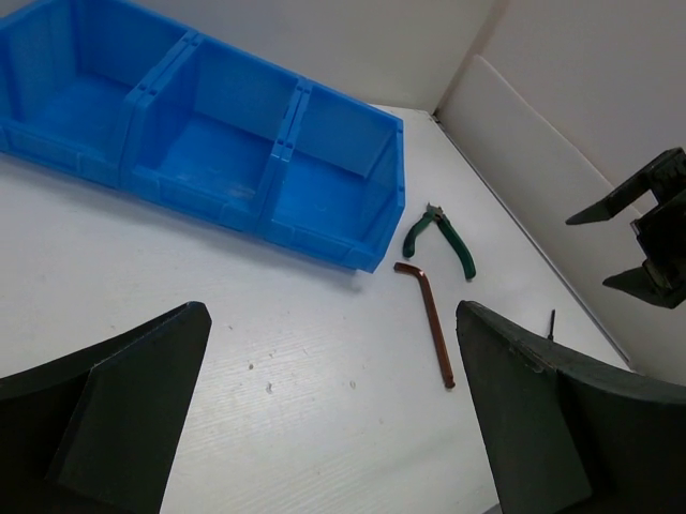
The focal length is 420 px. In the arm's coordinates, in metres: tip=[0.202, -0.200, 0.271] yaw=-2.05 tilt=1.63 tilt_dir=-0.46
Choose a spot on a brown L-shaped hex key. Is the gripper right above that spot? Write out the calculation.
Brown L-shaped hex key: at (403, 268)
Where the gripper would land: (215, 493)
Gap right in the picture: about 0.194 m
Gap up in the picture: about 0.296 m
Picture right, in the arm's axes = (cos(yaw), sin(yaw)) = (cos(-2.05), sin(-2.05)) = (-0.461, -0.887)
Picture up, in the arm's axes = (-sin(yaw), cos(yaw)) = (0.887, -0.461)
Move = gap right * picture right + gap up * picture up = 0.194 * (-0.461, -0.887) + 0.296 * (0.887, -0.461) = (0.173, -0.309) m
New position = tip + move = (0.202, -0.200) + (0.173, -0.309) = (0.375, -0.509) m
Length of the move = sqrt(0.173^2 + (-0.309)^2) = 0.354 m
Lined up (within 0.02 m)? 0.354 >= 0.02, so no
